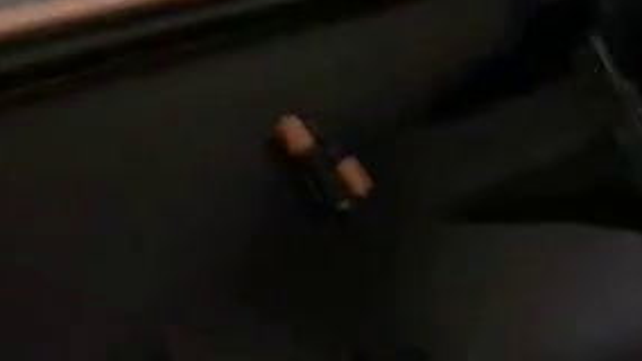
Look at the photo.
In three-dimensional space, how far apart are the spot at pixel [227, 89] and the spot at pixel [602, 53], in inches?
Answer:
6.3 inches.
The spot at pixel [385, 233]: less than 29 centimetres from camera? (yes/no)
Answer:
No.
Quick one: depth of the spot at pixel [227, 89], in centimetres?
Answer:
36.0 centimetres.
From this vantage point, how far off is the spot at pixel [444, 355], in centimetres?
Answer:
34.8 centimetres.
